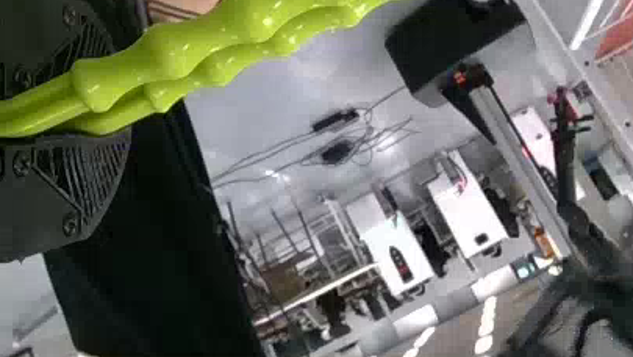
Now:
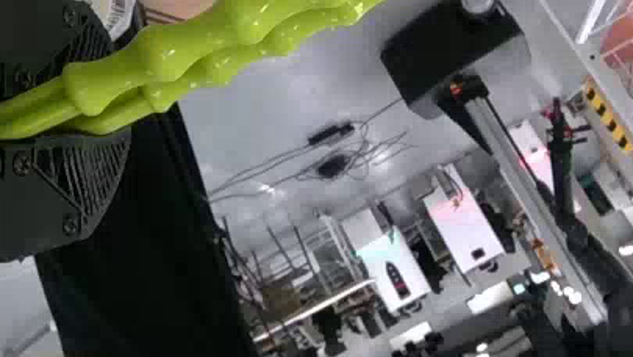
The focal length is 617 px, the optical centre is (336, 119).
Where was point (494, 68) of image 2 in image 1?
[499, 55]
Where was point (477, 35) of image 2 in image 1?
[481, 23]
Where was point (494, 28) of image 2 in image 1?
[499, 17]
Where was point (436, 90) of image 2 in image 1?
[440, 78]
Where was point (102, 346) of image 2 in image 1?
[108, 334]
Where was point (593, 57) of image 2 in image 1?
[587, 61]
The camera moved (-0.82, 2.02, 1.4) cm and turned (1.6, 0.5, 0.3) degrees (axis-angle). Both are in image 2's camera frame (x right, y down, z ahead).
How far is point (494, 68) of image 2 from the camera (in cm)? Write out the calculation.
In image 1: (499, 55)
Lens distortion: small
Corrected for the turn = (499, 55) rotated by (-1.6, -0.5, -0.3) degrees = (493, 72)
Disparity in y = 72 − 68 = 4 px, too small to triangulate
Depth ≈ 266.3 cm
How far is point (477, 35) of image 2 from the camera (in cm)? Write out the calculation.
In image 1: (481, 23)
Lens distortion: small
Corrected for the turn = (481, 23) rotated by (-1.6, -0.5, -0.3) degrees = (474, 40)
Disparity in y = 40 − 35 = 5 px, too small to triangulate
Depth ≈ 250.3 cm
